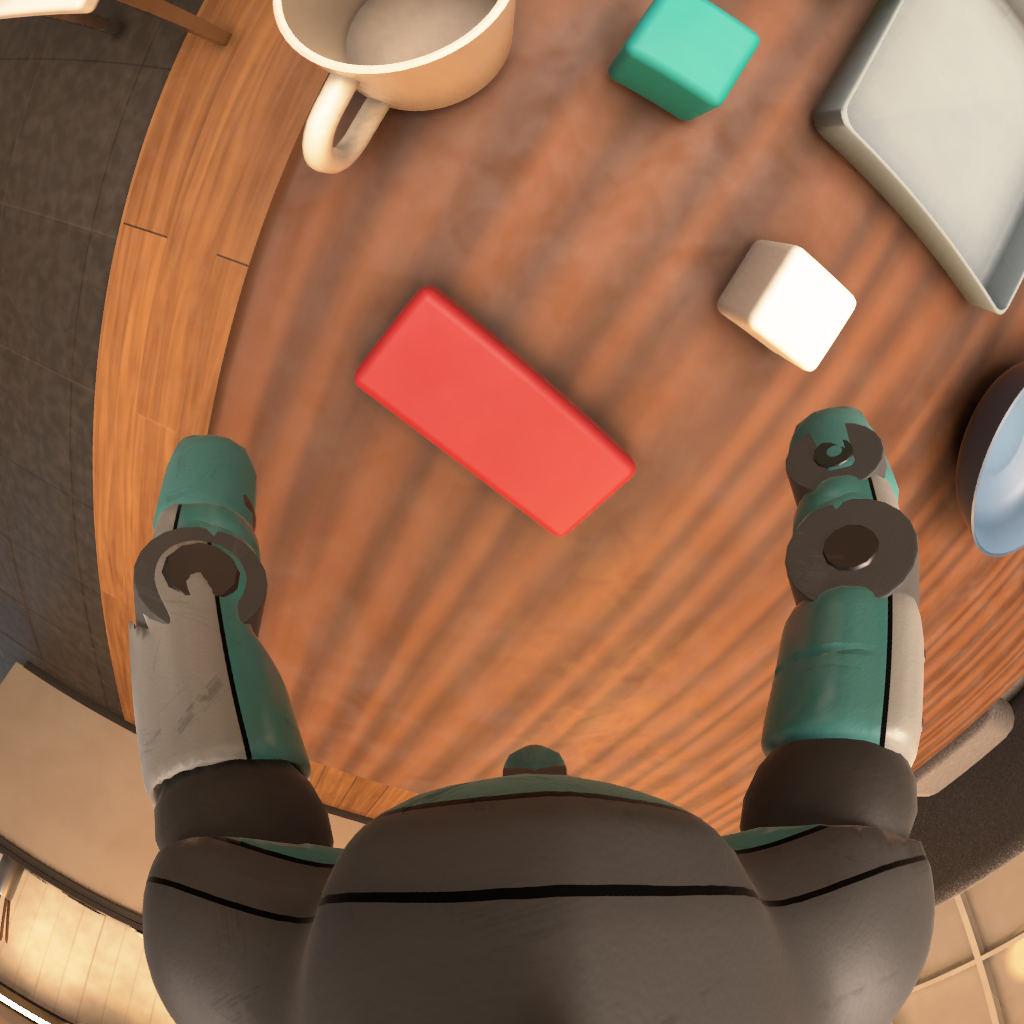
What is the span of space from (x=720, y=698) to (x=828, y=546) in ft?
1.222

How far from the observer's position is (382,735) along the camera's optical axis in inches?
16.13

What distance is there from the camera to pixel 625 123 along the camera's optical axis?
175 mm

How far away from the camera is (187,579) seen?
66 mm

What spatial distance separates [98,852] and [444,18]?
2583 millimetres

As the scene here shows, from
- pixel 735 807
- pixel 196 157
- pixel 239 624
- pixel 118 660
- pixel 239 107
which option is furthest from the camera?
pixel 118 660

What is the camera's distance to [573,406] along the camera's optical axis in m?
0.237

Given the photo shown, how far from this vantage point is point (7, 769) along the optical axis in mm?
1207

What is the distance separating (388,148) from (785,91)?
0.627 feet

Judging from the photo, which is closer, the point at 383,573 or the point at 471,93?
the point at 471,93

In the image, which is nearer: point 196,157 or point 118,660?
point 196,157

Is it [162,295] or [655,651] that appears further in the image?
[162,295]

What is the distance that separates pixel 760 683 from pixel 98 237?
56.79 inches

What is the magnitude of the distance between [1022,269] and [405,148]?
347mm

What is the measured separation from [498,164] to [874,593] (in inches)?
8.53

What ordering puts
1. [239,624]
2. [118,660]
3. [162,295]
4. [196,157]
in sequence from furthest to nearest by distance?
[118,660] > [162,295] > [196,157] > [239,624]

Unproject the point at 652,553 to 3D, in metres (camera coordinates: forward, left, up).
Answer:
(0.300, -0.086, -0.025)

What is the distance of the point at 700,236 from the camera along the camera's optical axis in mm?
202

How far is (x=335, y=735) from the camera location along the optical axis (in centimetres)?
41.3

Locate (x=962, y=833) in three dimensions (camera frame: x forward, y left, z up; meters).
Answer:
(1.158, -1.820, -1.299)

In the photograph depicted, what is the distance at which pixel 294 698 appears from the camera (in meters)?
0.385

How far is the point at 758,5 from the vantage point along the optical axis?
0.132 metres

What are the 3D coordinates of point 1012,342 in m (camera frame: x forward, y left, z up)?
(0.211, -0.343, 0.116)
